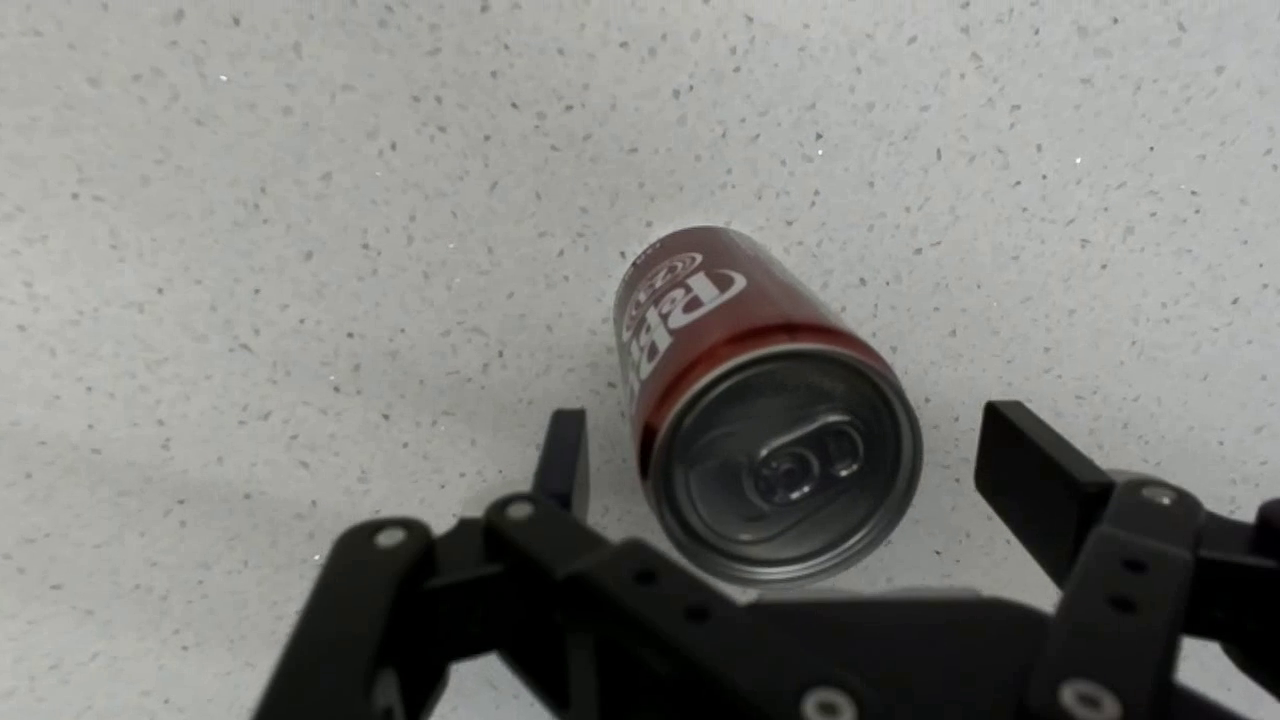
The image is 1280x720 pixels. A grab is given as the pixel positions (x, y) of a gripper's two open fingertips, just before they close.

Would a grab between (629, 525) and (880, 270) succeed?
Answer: Yes

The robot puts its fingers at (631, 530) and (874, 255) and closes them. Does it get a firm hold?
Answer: Yes

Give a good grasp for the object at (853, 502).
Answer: [[605, 486], [903, 327]]

